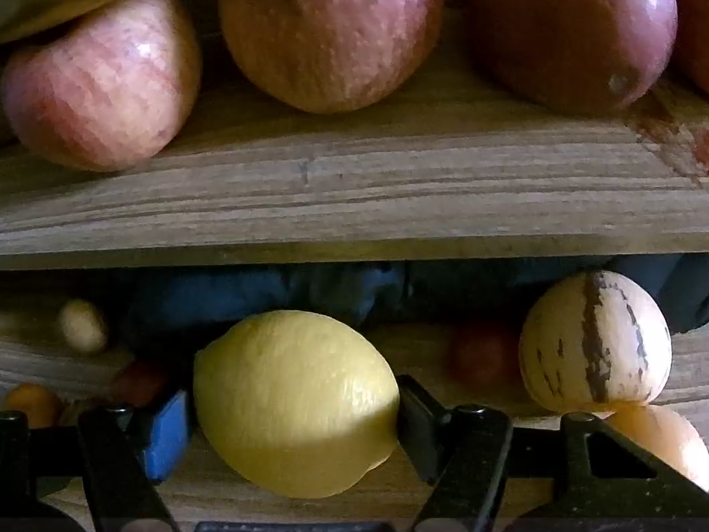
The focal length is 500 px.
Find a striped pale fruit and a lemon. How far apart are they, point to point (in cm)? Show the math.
Striped pale fruit: at (597, 350), depth: about 11.7 cm
Lemon: at (294, 395), depth: about 11.4 cm
Gap across the image: about 8.2 cm
Depth gap = 11.7 - 11.4 = 0.3 cm
Straight-line distance = sqrt(gap across the image^2 + depth gap^2) = sqrt(8.2^2 + 0.3^2) = 8.2 cm
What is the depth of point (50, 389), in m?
0.20
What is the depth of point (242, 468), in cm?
12.1
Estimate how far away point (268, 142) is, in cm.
15.1
